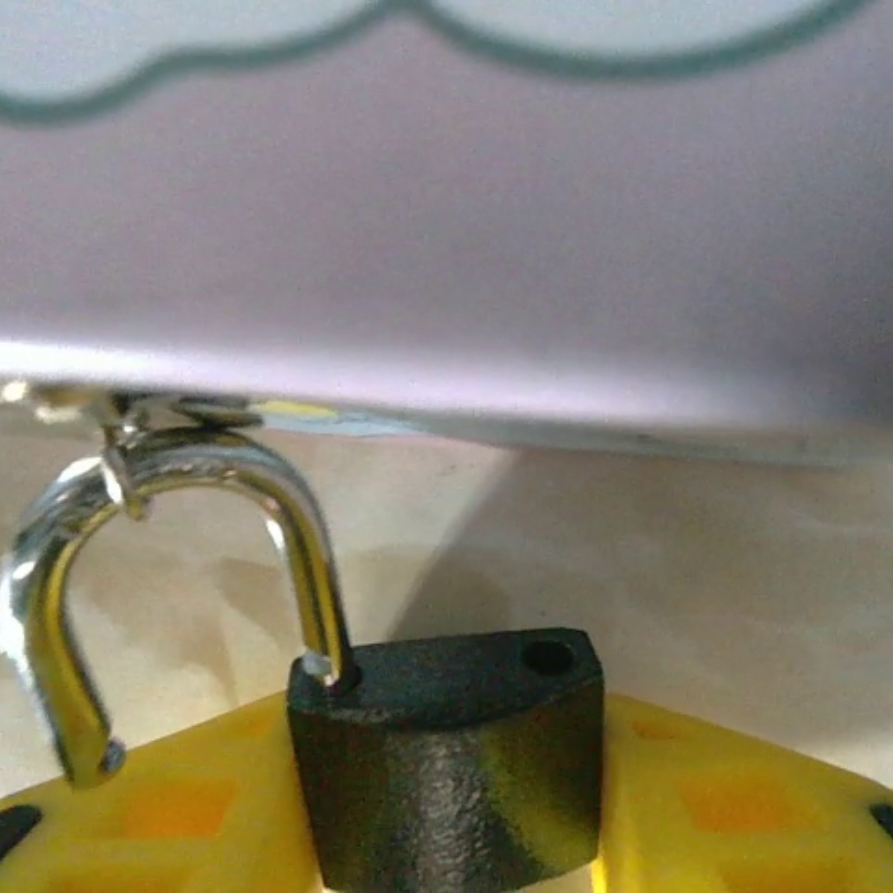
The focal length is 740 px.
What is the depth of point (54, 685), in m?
0.06
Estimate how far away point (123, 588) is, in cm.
9.8
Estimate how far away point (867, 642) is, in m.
0.09
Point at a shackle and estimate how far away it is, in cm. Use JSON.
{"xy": [183, 456], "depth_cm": 6.0}
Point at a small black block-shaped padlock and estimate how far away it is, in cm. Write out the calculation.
Location: (453, 771)
Edge pixels: (301, 778), (601, 753)
Size in the image = √((601 - 301)² + (778 - 753)²) = 301 px
Physical size ≈ 3.2 cm
Distance from the camera = focal length · physical size / size in the image = 740 · 3.2 / 301 = 7.9 cm
